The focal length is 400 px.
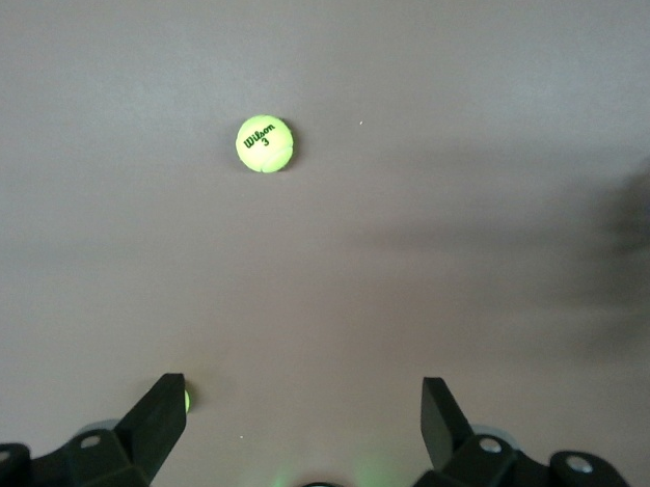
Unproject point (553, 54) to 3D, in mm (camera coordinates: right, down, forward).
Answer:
(280, -231, 487)

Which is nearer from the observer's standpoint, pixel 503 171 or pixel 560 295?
pixel 503 171

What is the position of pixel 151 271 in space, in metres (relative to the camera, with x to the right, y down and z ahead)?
(-0.252, 0.041, 0.583)

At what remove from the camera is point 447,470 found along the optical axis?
3.85 inches

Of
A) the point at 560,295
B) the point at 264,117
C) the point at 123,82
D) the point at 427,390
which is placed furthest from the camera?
the point at 560,295

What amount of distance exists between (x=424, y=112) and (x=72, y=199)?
49.0 centimetres

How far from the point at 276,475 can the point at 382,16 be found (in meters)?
0.714

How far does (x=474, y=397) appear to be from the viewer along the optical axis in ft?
2.051

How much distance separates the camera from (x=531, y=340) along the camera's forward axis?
0.595m

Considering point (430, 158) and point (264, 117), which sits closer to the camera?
point (264, 117)

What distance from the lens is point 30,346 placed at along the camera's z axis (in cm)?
62.4

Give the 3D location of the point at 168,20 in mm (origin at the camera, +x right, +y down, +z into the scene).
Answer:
(-190, -272, 491)

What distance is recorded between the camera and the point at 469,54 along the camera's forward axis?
491 mm

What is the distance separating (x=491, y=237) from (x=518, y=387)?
0.253 m

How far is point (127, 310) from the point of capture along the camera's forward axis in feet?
1.976

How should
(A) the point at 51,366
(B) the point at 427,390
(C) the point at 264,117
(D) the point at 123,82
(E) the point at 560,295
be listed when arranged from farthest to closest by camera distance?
(A) the point at 51,366, (E) the point at 560,295, (D) the point at 123,82, (C) the point at 264,117, (B) the point at 427,390

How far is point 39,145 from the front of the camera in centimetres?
53.7

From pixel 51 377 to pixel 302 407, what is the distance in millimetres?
404

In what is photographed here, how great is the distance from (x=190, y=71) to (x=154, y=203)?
18.0 centimetres

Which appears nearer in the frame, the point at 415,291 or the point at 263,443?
the point at 415,291

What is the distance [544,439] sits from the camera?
25.35 inches

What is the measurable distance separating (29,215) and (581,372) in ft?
2.773

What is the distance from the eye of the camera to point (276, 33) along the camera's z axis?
491 mm
